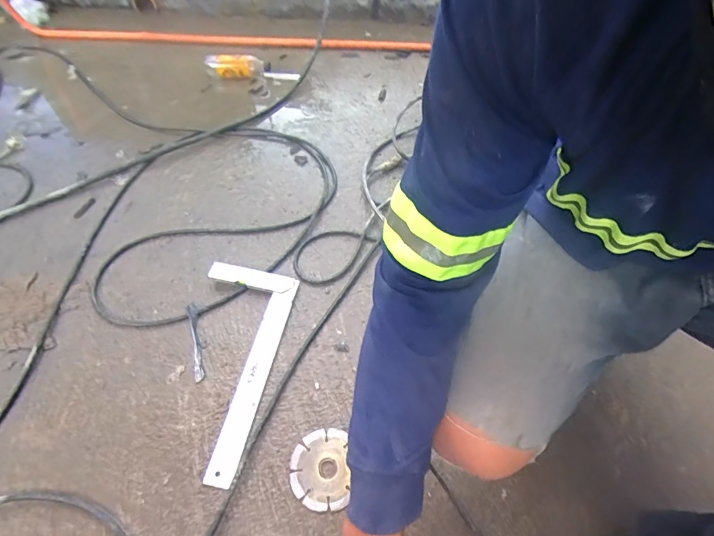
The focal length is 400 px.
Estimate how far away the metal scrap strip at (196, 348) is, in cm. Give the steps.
Endpoints: (191, 303), (199, 382)
Real size ≈ 13.6 cm
Apparent size = sqrt((199 - 191)^2 + (382 - 303)^2) = 79 px
Depth = focal length * real size / apparent size = 400 * 13.6 / 79 = 68.9 cm
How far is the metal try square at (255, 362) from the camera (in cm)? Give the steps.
Endpoints: (270, 273), (205, 485)
Real size ≈ 36.5 cm
Apparent size = sqrt((270 - 205)^2 + (485 - 273)^2) = 222 px
Depth = focal length * real size / apparent size = 400 * 36.5 / 222 = 65.8 cm
